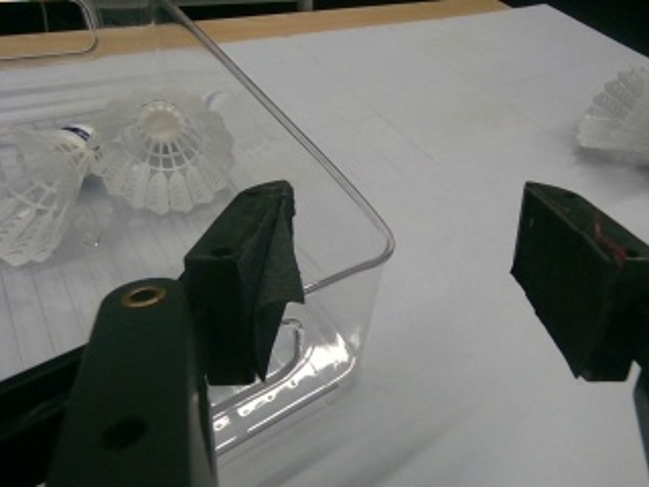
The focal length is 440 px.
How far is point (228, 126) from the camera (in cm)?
23.1
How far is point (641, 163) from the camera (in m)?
0.36
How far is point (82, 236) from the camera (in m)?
0.21
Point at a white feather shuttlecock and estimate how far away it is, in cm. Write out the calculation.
Location: (17, 171)
Edges: (6, 259), (24, 131)
Apparent size = √((24 − 6)² + (259 − 131)²) = 129 px
True size ≈ 6.0 cm
Distance = focal length × true size ÷ apparent size = 440 × 6.0 ÷ 129 = 20.5 cm
